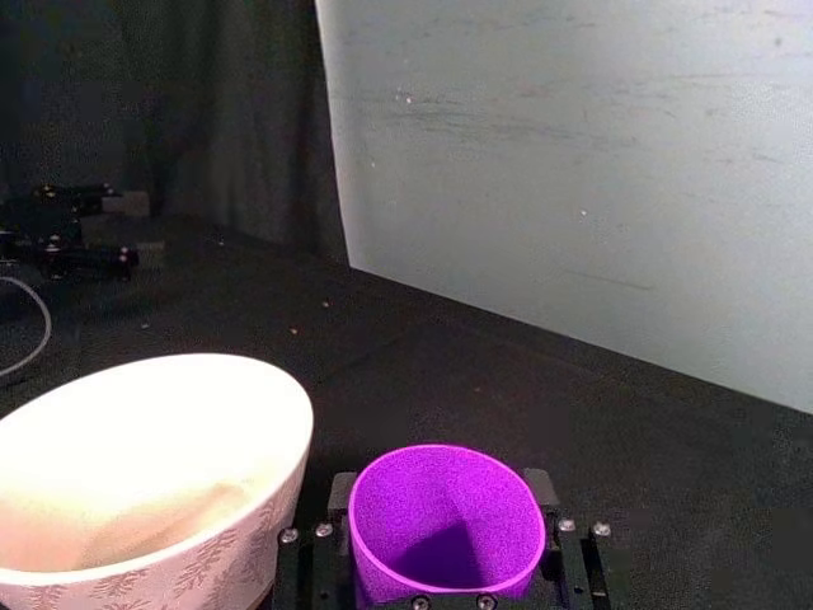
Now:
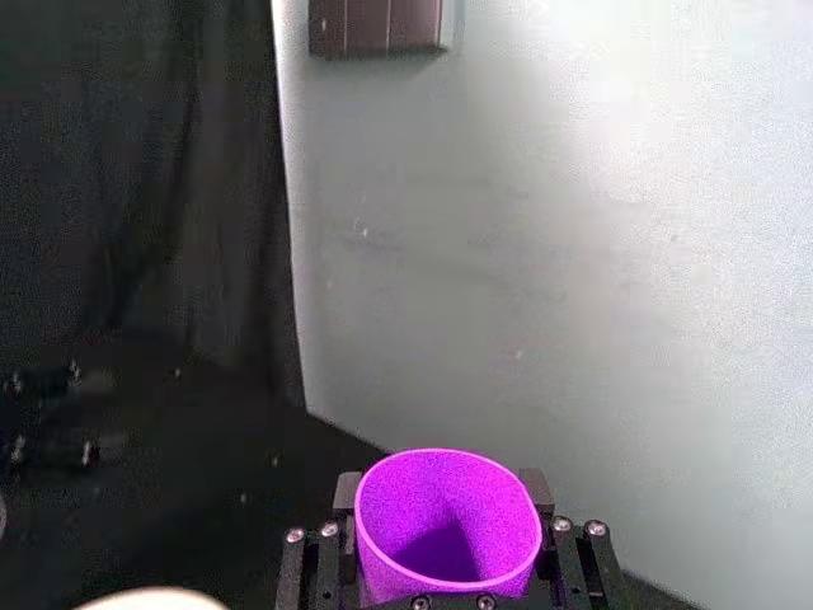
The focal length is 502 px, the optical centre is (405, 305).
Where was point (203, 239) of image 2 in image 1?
[239, 120]
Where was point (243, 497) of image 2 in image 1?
[290, 330]
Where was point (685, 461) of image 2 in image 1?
[777, 315]
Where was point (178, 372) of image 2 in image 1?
[222, 240]
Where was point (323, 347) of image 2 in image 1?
[368, 237]
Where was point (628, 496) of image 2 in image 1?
[706, 361]
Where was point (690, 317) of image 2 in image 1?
[793, 139]
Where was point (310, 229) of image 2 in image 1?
[349, 107]
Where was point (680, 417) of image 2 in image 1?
[773, 263]
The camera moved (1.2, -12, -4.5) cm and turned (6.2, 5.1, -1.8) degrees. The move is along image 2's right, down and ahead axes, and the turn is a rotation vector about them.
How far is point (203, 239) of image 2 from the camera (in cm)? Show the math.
Same point in image 1: (239, 120)
Lens distortion: small
Without the rotation = (239, 120) rotated by (-6.2, -5.1, 1.8) degrees = (200, 169)
Shift in y = 169 - 239 = -70 px
Pixels from centre = 169 - 305 = -136 px
Depth = (focal length * move down - pixels from centre * move ahead) / shift = (502 * (-12) - (-136) * (-4.5)) / (-70) = (-6024 - 612) / (-70) = -6636 / (-70) = 94.8 cm
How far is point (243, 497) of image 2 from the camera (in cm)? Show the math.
Same point in image 1: (290, 330)
Lens distortion: small
Without the rotation = (290, 330) rotated by (-6.2, -5.1, 1.8) degrees = (239, 382)
Shift in y = 382 - 497 = -115 px
Pixels from centre = 382 - 305 = 77 px
Depth = (focal length * move down - pixels from centre * move ahead) / shift = (502 * (-12) - 77 * (-4.5)) / (-115) = (-6024 - (-346.5)) / (-115) = -5677.5 / (-115) = 49.4 cm
